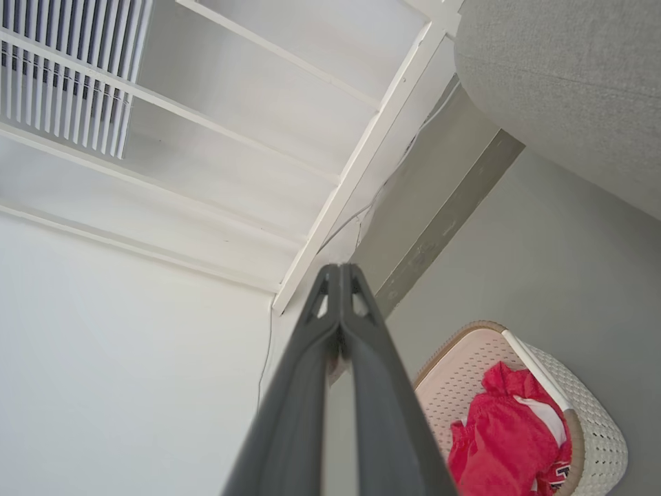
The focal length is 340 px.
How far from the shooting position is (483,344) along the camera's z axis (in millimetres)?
466

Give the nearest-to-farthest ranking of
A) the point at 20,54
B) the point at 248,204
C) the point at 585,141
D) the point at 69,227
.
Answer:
the point at 585,141
the point at 20,54
the point at 69,227
the point at 248,204

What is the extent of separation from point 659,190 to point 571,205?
1.189 ft

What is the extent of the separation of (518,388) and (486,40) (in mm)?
427

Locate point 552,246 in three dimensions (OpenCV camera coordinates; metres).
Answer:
(0.354, -0.002, 0.530)

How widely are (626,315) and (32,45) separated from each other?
3.460 ft

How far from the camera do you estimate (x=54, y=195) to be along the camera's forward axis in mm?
832

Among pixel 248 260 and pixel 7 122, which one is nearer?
pixel 7 122

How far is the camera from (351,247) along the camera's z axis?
110.7 cm

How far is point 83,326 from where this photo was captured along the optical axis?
2.727 feet

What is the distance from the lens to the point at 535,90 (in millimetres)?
266

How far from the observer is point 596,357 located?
1.381 feet

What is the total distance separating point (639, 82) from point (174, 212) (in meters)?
0.98

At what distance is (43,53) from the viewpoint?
0.61 m

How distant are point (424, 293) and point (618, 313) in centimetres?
39.4

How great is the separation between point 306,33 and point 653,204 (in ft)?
2.75

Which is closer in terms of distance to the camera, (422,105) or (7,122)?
(7,122)

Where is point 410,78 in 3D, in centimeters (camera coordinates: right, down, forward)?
(16.6, -34.9, 68.4)

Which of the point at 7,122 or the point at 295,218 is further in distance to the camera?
the point at 295,218

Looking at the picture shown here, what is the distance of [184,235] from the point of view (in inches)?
37.43

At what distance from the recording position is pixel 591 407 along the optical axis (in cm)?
36.0

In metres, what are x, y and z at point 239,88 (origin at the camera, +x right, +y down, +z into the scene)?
(-0.242, -0.428, 0.894)

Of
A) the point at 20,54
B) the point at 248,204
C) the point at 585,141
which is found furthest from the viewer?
the point at 248,204
